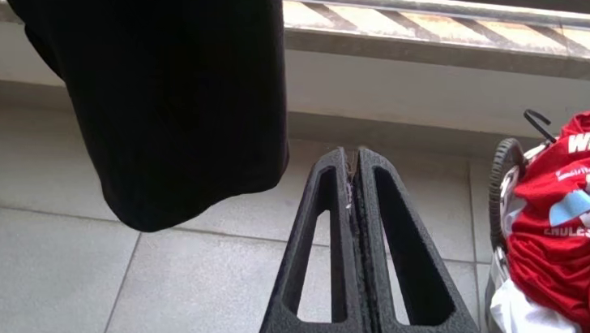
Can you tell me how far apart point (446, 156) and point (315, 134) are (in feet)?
0.876

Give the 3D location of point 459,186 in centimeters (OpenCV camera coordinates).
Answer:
(31.9, 3.9, 101.0)

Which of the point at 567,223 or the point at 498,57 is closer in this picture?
the point at 567,223

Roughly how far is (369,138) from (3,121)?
753 millimetres

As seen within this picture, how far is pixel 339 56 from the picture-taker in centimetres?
88.8

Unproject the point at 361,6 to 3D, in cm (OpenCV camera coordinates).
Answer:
(11.1, -26.7, 88.4)

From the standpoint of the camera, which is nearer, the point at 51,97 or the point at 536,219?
the point at 536,219

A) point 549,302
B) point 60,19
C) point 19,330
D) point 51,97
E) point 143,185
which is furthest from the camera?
point 51,97

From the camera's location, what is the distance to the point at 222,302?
2.820 ft

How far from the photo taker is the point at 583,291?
1.579 feet

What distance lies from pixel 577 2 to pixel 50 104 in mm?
998

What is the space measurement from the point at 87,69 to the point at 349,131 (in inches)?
30.56

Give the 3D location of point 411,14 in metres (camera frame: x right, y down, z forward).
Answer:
(0.192, -0.251, 0.875)

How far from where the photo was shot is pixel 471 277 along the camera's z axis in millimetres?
901

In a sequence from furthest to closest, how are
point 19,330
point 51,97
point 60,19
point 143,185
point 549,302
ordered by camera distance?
1. point 51,97
2. point 19,330
3. point 549,302
4. point 143,185
5. point 60,19

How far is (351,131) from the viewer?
40.53 inches

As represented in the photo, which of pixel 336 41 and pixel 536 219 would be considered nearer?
pixel 536 219

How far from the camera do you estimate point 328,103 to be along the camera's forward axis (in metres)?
0.977

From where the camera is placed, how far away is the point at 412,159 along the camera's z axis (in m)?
1.047

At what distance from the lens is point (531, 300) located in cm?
50.3

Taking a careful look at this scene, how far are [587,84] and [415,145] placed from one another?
31.9 cm

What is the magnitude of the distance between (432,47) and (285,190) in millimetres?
373

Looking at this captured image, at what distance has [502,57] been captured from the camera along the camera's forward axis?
83.4 centimetres
